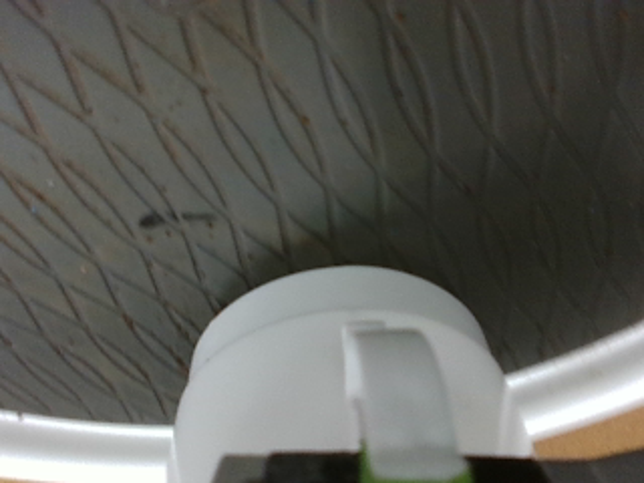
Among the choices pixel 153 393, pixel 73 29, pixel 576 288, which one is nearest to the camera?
pixel 73 29

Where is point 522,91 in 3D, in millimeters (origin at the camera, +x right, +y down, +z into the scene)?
(30, -24, 98)

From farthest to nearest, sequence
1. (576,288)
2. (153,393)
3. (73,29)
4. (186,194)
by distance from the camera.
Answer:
(153,393) > (576,288) > (186,194) > (73,29)

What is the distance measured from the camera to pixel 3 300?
131mm

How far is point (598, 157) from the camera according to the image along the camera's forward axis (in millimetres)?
109

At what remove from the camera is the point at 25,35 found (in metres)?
0.089

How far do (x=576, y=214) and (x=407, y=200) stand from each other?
0.033 m

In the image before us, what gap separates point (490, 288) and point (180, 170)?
0.229ft

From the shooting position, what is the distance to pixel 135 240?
120 mm

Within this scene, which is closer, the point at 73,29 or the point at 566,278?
the point at 73,29

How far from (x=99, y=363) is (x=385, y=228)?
78mm

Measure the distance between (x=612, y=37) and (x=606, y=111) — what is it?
0.044 feet

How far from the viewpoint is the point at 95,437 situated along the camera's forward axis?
0.166 meters

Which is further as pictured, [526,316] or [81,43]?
[526,316]

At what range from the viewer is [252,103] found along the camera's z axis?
98 millimetres

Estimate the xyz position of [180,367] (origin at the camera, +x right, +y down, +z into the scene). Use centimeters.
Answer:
(-3.7, 3.1, 15.0)

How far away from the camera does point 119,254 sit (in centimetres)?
12.2

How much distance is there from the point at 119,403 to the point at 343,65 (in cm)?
11.1

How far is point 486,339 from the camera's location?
14.6 cm

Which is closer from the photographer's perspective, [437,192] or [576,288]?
[437,192]

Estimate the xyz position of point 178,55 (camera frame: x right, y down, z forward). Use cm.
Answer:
(-2.3, -2.8, 9.2)

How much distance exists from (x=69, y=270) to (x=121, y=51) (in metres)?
0.053

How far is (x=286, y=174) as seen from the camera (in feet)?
0.357
